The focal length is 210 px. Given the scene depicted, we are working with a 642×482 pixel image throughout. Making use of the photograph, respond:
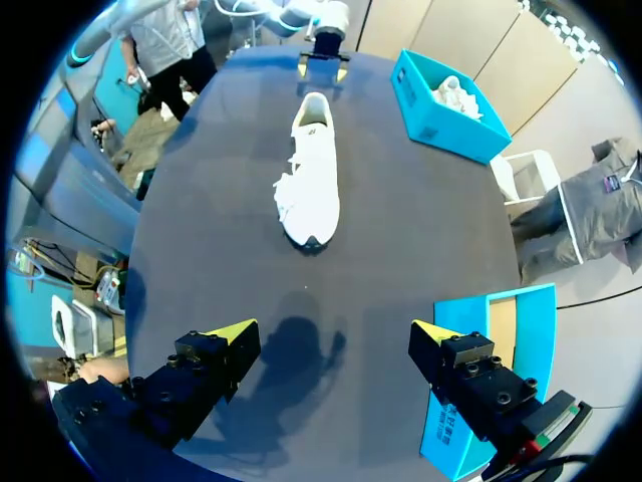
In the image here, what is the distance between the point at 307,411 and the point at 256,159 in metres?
0.50

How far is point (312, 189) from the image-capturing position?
315 mm

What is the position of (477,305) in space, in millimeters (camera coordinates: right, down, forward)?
(211, 87, 253)

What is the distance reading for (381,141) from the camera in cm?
46.3

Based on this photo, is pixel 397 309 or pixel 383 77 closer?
pixel 397 309

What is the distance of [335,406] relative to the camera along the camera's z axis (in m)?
0.29

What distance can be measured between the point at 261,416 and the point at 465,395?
14.74 inches

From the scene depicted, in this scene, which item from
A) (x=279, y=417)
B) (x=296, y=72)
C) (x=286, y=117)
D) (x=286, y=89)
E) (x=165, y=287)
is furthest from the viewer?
(x=296, y=72)

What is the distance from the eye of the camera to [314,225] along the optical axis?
314 millimetres

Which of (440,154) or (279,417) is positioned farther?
(440,154)

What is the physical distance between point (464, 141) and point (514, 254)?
0.35 m

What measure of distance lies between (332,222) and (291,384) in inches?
10.98

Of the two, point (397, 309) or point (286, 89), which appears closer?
point (397, 309)

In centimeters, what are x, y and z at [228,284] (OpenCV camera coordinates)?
(-18.3, 6.4, 32.4)

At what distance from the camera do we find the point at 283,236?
1.189 ft

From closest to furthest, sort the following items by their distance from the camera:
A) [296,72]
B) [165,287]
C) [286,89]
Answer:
[165,287], [286,89], [296,72]

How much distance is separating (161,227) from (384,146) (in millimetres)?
536

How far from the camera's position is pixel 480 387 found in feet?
0.15

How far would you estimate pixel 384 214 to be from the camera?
0.41 m

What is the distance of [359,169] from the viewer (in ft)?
1.40

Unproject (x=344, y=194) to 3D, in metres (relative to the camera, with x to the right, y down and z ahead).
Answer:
(0.018, -0.103, 0.404)

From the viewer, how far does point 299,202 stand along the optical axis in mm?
311

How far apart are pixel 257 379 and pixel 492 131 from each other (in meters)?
0.77
